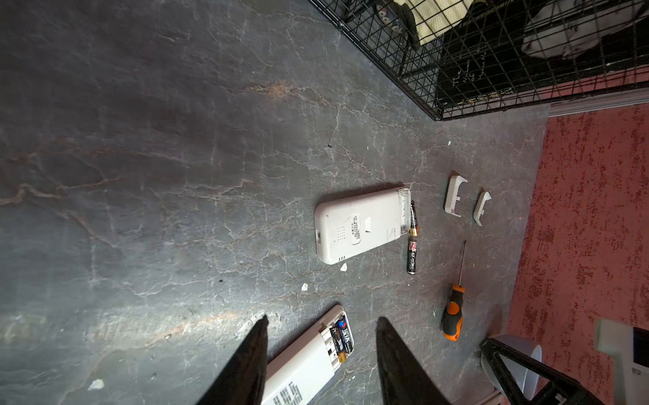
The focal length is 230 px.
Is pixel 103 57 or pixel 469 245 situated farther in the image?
pixel 469 245

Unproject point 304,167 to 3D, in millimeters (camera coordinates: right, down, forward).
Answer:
(-15, -27, 201)

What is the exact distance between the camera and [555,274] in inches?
22.56

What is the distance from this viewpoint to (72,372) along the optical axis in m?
0.13

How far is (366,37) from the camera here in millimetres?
226

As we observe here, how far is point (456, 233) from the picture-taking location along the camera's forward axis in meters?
0.38

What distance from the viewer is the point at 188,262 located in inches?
6.15

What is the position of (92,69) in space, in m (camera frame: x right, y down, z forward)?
(-0.123, -0.066, 0.122)

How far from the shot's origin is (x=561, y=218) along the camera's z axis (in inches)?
23.09

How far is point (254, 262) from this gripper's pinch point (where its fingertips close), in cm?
10.4

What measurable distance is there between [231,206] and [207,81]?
81mm

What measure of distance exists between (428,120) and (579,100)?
24.22 inches

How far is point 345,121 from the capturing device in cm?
22.2

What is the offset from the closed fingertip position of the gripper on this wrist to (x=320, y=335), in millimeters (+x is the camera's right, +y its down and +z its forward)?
(0, 65, 116)

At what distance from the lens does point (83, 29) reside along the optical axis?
119 mm

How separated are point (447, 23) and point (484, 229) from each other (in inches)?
14.48

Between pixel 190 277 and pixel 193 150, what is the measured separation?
3.19 inches

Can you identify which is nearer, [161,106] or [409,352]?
[409,352]

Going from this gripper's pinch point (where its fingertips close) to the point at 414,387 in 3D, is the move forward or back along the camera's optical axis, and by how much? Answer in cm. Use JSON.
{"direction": "back", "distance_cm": 3.4}

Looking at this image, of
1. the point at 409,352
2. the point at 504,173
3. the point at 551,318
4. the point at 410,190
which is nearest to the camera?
the point at 409,352

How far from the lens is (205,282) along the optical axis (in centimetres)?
16.4

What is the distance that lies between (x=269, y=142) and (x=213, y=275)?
0.337 ft

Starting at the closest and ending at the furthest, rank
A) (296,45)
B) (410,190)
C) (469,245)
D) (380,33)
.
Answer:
(296,45) → (380,33) → (410,190) → (469,245)

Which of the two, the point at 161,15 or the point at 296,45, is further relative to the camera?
the point at 296,45

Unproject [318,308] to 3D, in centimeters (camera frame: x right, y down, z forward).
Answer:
(-0.3, 9.9, 22.5)

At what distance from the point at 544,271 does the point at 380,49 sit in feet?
2.29

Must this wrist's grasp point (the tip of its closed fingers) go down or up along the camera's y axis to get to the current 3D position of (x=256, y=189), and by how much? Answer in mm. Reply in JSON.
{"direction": "up", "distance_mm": 59}
